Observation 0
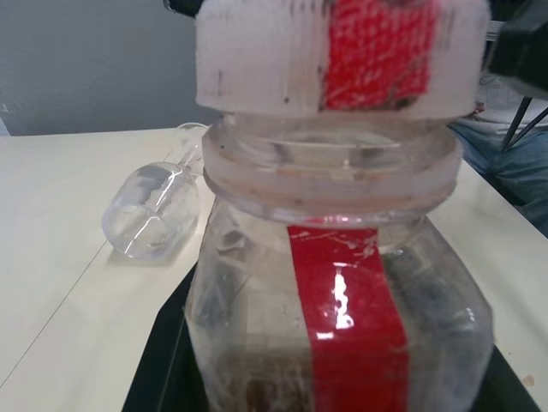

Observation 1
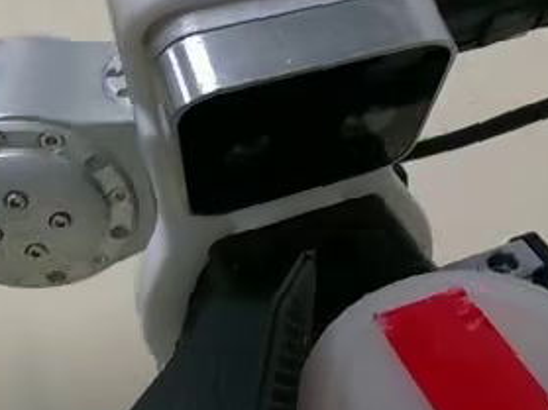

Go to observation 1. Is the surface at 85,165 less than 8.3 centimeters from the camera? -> No
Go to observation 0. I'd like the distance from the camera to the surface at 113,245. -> 29.5 centimeters
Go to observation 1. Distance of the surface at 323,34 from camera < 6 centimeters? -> No
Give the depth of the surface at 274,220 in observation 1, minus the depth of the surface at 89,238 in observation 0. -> -21.2 centimeters
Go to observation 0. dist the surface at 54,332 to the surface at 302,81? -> 26.8 centimeters
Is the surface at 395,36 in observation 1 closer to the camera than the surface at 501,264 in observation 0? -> Yes
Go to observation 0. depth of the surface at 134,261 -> 32.2 centimeters
